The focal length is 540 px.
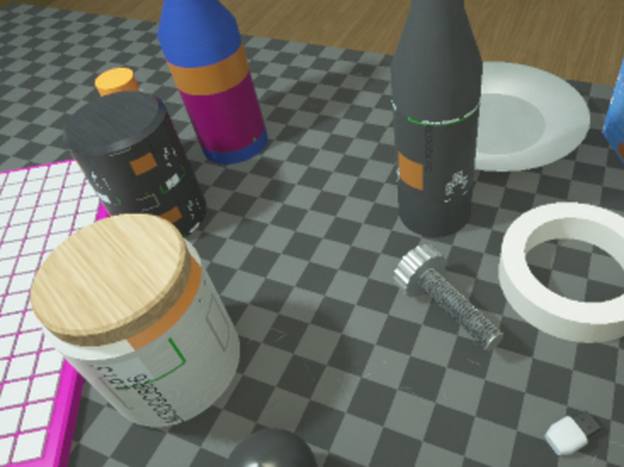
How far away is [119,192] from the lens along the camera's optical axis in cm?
41.2

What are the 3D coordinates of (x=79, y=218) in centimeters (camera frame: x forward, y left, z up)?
(48.0, 19.4, 1.4)

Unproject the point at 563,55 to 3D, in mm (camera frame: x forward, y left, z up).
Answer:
(1818, -901, 640)

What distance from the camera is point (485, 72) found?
0.538m

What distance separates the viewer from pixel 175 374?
0.318 meters

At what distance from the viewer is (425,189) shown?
0.386 m

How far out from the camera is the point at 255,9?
7.795 ft

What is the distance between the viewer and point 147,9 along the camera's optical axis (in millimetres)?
2519

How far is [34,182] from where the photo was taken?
20.54 inches

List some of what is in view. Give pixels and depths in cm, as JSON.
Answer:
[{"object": "bolt", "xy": [425, 277], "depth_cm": 37.1}, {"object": "bottle", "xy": [436, 78], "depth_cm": 31.8}]

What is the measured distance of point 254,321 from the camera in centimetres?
40.1
